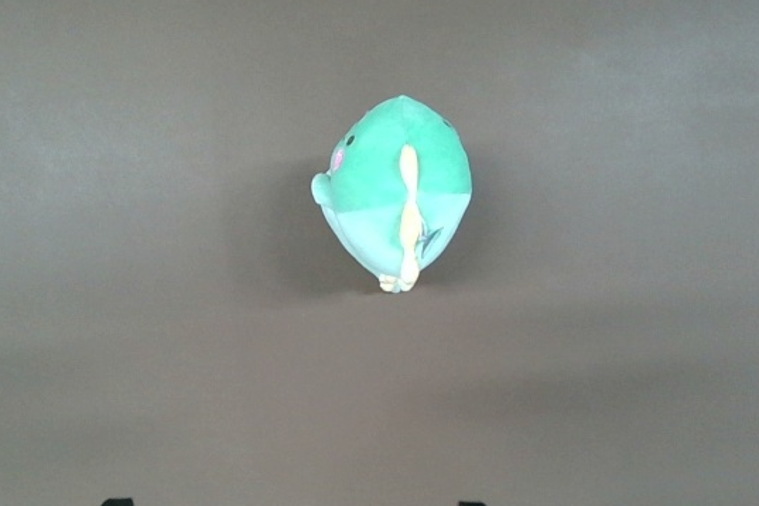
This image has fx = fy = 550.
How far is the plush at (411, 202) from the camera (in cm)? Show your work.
Real span ≈ 10.6 cm
Edges: (341, 141), (452, 237)
Span in pixels = √((452 − 341)² + (237 − 141)²) = 147 px
Distance = focal length × real span ÷ span in pixels = 550 × 10.6 ÷ 147 = 39.7 cm
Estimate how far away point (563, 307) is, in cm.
56.4
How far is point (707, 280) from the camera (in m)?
0.558
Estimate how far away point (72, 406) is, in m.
0.588
